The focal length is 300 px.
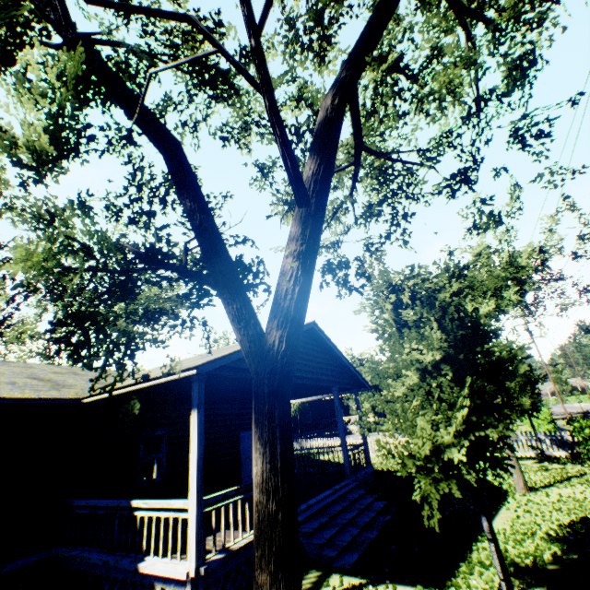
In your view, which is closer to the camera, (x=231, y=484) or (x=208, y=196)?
(x=208, y=196)

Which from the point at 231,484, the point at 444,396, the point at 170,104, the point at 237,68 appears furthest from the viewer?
the point at 231,484

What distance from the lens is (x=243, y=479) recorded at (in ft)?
43.7

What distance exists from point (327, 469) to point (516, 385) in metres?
12.5

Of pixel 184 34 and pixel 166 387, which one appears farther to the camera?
pixel 166 387

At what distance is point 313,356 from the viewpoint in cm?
1170

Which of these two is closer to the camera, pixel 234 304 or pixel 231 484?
pixel 234 304

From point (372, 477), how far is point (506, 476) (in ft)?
19.8

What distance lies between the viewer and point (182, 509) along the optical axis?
400 inches

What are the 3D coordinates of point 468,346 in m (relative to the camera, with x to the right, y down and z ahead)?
(3.12, 0.92, 5.29)

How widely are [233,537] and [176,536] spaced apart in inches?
92.0

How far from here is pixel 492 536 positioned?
5066 mm

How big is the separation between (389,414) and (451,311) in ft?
7.09

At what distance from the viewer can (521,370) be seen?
4.89m

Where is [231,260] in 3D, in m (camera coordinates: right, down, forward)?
(-0.36, -0.20, 1.70)

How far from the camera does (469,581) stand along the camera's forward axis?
228 inches

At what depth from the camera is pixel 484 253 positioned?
11305 mm

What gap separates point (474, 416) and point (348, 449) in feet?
26.8

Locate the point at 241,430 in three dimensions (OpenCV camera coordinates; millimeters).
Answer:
(-2554, 6439, 13969)

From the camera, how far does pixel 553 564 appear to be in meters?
6.00

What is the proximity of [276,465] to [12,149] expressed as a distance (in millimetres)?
1951

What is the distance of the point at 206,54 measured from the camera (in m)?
1.33

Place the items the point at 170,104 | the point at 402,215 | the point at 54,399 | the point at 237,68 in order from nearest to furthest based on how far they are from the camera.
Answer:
the point at 237,68, the point at 170,104, the point at 402,215, the point at 54,399
